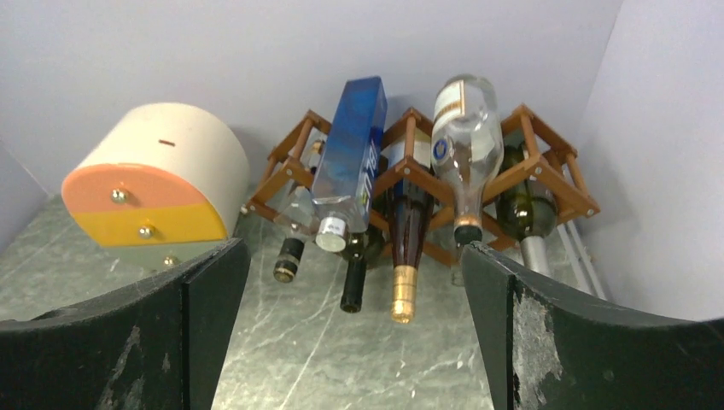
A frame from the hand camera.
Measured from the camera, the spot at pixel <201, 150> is 56.5 centimeters away.
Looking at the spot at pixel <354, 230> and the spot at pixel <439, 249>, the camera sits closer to the spot at pixel <354, 230>.
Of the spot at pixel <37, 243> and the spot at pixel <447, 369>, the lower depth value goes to the spot at pixel <447, 369>.
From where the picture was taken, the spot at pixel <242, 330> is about 57.8 centimeters away.
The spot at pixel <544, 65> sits 59.8 centimeters from the camera.
